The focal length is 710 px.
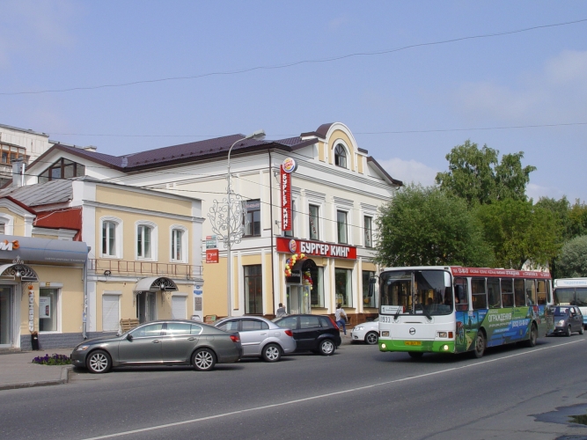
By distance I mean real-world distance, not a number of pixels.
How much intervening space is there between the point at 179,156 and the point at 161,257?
43.4 ft

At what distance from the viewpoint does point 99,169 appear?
45.7 meters

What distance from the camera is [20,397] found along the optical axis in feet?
47.1

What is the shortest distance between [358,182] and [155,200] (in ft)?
62.3

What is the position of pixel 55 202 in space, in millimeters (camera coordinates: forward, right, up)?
(30234, -10185, 733)

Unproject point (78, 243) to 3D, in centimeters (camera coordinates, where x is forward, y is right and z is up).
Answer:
(2811, -852, -93)

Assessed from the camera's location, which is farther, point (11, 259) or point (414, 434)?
point (11, 259)

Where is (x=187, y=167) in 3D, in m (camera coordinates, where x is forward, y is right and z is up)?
(43.50, -6.47, 3.21)

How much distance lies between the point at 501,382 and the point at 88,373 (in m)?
10.8

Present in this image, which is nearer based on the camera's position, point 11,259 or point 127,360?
point 127,360

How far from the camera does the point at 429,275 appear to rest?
21.6m

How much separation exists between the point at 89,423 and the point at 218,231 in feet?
100.0

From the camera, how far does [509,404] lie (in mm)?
12759

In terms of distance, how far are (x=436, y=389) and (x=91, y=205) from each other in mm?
19004

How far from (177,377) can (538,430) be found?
33.9ft

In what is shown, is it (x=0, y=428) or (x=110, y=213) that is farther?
(x=110, y=213)

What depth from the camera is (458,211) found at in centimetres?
4351

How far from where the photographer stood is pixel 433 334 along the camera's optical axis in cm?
2132

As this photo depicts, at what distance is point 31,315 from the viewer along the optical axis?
26.7 meters

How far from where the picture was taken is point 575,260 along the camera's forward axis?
72678 mm

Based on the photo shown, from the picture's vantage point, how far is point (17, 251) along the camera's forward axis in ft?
84.0

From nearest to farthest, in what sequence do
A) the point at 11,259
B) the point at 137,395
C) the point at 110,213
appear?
the point at 137,395 < the point at 11,259 < the point at 110,213

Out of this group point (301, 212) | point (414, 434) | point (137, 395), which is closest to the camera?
point (414, 434)
